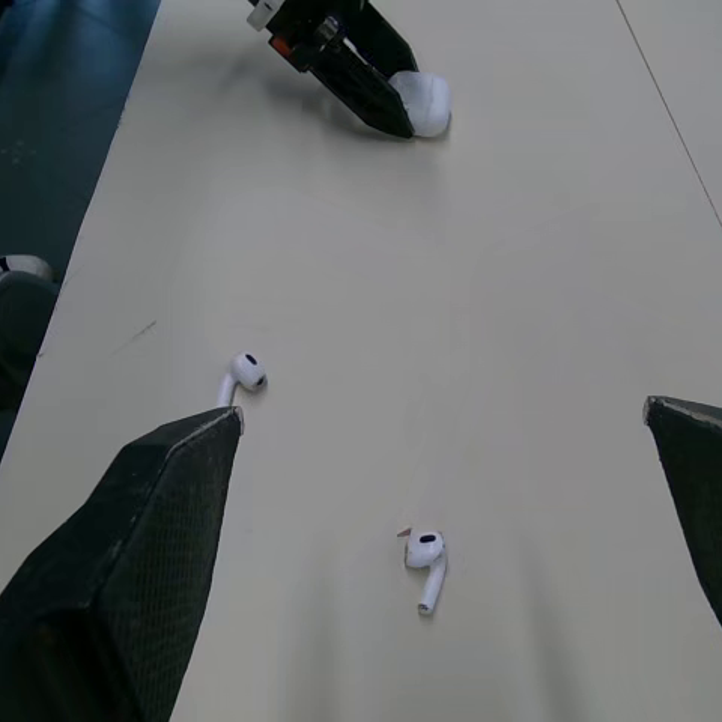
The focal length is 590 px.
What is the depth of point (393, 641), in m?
0.218
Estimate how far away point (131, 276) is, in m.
0.291
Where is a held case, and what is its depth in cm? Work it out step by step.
Location: (424, 103)
Edges: (413, 72), (442, 134)
Size in the image = sqrt((442 - 413)**2 + (134 - 72)**2) = 68 px
Actual size ~ 4.5 cm
Distance = focal length * actual size / size in the image = 590 * 4.5 / 68 = 39.0 cm
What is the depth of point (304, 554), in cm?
23.1
